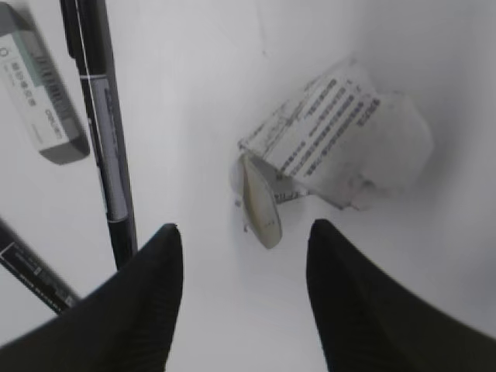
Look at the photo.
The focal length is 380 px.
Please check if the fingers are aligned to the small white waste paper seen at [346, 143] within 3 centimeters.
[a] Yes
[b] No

b

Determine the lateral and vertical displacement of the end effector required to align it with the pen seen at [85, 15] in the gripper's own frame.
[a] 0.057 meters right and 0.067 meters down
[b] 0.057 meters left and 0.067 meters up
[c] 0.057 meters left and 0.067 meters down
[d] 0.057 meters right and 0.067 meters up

b

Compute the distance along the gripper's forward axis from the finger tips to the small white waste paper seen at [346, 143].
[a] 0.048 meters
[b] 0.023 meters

a

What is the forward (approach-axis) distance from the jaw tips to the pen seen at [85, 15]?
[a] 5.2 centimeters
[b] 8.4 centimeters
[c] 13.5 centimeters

a

